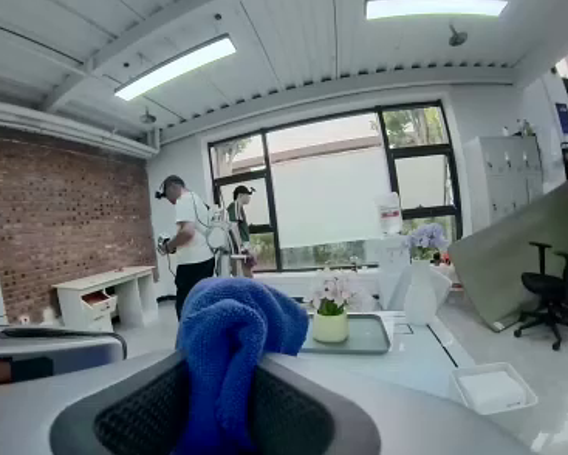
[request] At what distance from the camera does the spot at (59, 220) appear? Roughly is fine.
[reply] 1.93 m
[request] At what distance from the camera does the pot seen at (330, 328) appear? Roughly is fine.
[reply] 0.64 m
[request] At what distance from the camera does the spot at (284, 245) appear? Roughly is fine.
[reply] 3.57 m
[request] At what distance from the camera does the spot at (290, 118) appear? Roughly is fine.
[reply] 3.33 m
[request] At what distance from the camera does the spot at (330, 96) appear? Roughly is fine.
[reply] 3.04 m
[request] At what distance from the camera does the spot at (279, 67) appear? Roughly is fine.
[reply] 2.53 m
